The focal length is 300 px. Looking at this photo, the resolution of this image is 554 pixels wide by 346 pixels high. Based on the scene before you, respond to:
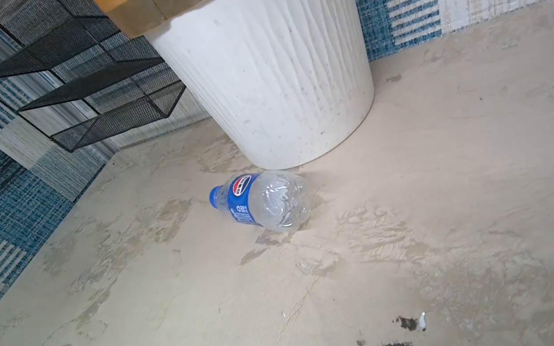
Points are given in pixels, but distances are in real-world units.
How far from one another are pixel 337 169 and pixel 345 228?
0.087 m

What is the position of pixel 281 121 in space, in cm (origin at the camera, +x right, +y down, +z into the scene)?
(0.7, -5.4, 35.6)

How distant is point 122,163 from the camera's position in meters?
0.766

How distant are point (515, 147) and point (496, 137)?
2.2 centimetres

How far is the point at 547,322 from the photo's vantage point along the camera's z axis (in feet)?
0.552

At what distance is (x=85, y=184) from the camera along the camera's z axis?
83.4 centimetres

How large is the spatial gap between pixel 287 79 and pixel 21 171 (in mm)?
713

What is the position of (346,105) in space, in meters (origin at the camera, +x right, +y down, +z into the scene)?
(0.086, -0.076, 0.368)

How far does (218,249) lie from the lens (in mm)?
374

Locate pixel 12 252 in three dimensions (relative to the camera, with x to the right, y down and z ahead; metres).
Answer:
(-0.560, 0.163, 0.687)

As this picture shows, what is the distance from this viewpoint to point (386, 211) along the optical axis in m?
0.285

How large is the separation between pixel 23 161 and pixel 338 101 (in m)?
0.746

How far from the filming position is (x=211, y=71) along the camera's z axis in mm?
325

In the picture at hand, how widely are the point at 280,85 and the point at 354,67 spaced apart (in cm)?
10.0

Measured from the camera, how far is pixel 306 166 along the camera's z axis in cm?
39.7

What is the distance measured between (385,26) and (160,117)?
15.79 inches

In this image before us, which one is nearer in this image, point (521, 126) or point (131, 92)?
point (521, 126)

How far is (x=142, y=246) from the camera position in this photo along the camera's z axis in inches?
18.53

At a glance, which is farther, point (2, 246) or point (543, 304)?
point (2, 246)

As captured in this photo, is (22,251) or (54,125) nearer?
(22,251)

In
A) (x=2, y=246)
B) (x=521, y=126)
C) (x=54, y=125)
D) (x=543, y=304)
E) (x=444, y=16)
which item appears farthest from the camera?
(x=54, y=125)

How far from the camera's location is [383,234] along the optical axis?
0.887ft

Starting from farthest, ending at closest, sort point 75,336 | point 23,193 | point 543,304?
point 23,193, point 75,336, point 543,304
